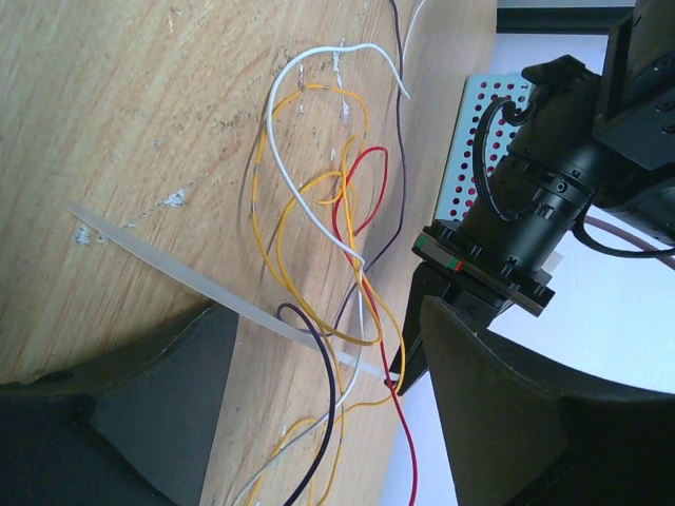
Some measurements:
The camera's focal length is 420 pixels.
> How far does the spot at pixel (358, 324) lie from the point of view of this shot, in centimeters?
Depth: 32.0 centimetres.
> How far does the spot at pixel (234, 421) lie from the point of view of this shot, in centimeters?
Depth: 18.2 centimetres.
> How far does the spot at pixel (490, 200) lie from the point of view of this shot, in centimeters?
Depth: 24.1 centimetres.
